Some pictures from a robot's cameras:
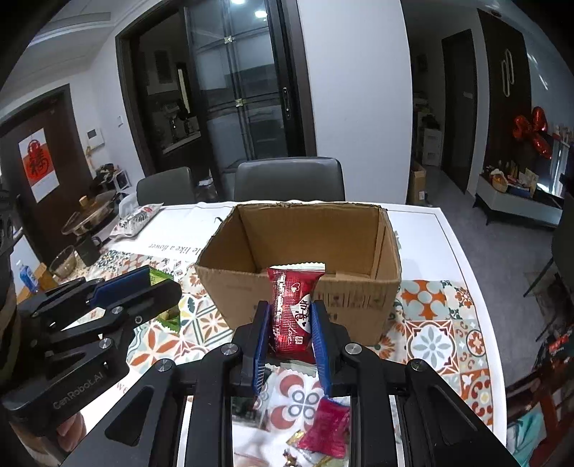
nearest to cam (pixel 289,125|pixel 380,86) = pixel 380,86
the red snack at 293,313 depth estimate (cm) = 11.1
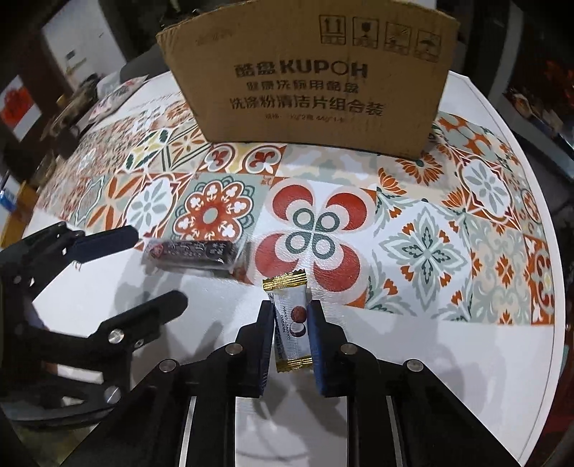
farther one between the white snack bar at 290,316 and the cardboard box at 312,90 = cardboard box
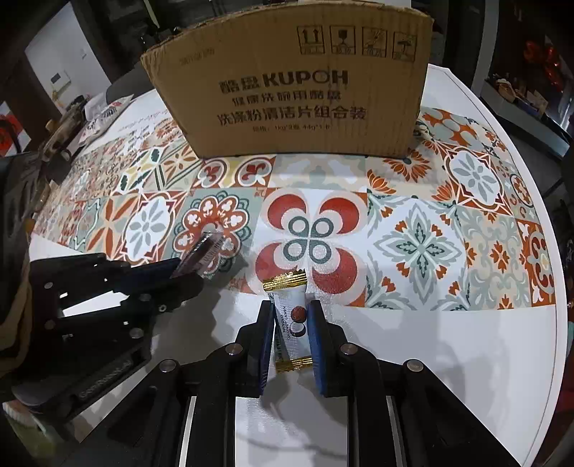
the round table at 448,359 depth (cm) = 11.6
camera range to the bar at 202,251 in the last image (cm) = 14.1
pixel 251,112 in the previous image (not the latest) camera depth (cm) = 17.8
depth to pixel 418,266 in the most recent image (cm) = 15.0
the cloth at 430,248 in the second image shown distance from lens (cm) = 14.9
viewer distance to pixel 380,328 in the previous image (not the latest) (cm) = 13.3
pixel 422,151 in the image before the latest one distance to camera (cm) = 19.0
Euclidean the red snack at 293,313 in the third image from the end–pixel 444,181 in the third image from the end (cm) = 319.0
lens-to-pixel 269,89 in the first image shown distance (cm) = 116.3
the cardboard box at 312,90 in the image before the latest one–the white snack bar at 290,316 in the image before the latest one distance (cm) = 16.6
